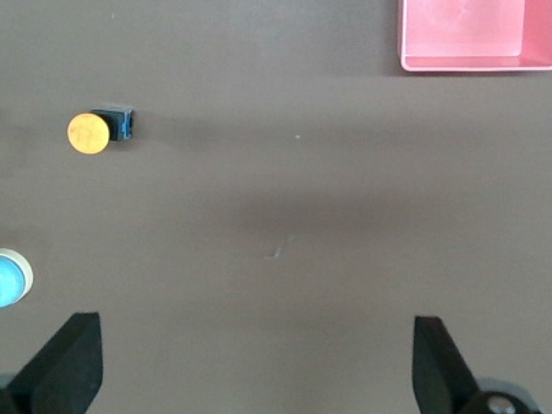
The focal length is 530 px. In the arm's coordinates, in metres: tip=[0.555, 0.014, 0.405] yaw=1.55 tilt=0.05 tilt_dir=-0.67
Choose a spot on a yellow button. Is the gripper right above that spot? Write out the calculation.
Yellow button: pixel (96, 130)
Going straight down, the gripper lands at: (296, 131)
Gap right in the image ≈ -0.186 m
Gap up in the image ≈ 0.014 m
Image right, in the arm's axes = (cos(yaw), sin(yaw)) = (cos(1.55), sin(1.55)) = (0.021, 1.000)
Image up, in the arm's axes = (-sin(yaw), cos(yaw)) = (-1.000, 0.021)
Move = gap right * image right + gap up * image up = -0.186 * (0.021, 1.000) + 0.014 * (-1.000, 0.021) = (-0.018, -0.186) m
Goal = tip + move = (0.555, 0.014) + (-0.018, -0.186) = (0.537, -0.172) m
Distance to move = sqrt((-0.018)^2 + (-0.186)^2) = 0.187 m
Lined up (within 0.02 m)? 0.187 >= 0.02, so no
